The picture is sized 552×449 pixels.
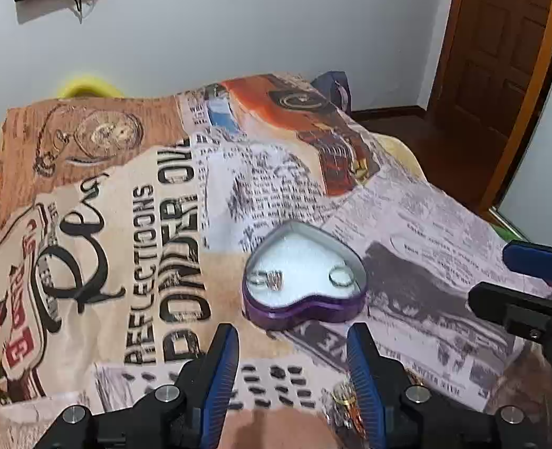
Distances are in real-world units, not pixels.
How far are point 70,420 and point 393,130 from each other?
7.016 feet

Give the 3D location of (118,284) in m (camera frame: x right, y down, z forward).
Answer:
(-0.136, 0.049, 0.253)

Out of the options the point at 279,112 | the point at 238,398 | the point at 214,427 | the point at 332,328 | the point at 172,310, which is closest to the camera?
the point at 214,427

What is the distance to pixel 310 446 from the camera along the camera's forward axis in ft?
0.520

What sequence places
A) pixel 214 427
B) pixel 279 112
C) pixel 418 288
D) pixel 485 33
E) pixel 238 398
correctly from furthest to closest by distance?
pixel 485 33
pixel 279 112
pixel 418 288
pixel 238 398
pixel 214 427

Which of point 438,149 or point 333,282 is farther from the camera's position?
point 438,149

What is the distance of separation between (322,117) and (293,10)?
3.409 ft

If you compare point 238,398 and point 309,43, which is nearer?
point 238,398

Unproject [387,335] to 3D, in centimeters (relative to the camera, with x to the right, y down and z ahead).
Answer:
(8.9, 8.8, 23.8)

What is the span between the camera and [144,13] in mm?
1025

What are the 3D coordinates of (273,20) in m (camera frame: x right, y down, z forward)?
(-0.023, -0.955, 1.300)

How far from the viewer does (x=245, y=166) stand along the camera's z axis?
36.5 cm

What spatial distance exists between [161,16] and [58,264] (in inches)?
48.51

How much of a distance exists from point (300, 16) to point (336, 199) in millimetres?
1369

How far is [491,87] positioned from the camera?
4.872 feet

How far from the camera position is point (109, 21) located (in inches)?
38.34

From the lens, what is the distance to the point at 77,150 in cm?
45.4

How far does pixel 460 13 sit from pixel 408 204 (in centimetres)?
196.9

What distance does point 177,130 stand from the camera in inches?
24.52

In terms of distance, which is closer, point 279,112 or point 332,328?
point 332,328

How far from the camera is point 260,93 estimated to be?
711 mm

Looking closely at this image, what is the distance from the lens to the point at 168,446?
0.058m

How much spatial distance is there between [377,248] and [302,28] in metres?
1.456
